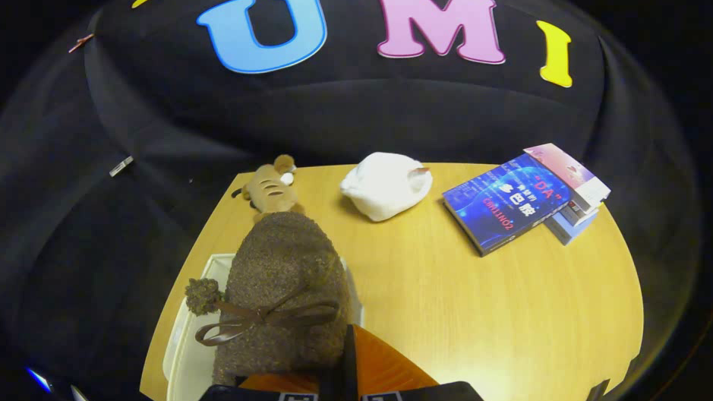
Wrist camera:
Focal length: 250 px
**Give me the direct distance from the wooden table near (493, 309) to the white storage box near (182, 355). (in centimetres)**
47.0cm.

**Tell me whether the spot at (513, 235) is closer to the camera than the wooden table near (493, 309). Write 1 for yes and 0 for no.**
0

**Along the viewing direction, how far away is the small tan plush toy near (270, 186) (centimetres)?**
55.3cm.

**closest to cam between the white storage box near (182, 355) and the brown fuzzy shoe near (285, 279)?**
The brown fuzzy shoe.

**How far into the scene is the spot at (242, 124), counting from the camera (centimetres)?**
65.8cm.

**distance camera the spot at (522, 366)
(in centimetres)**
23.8cm.

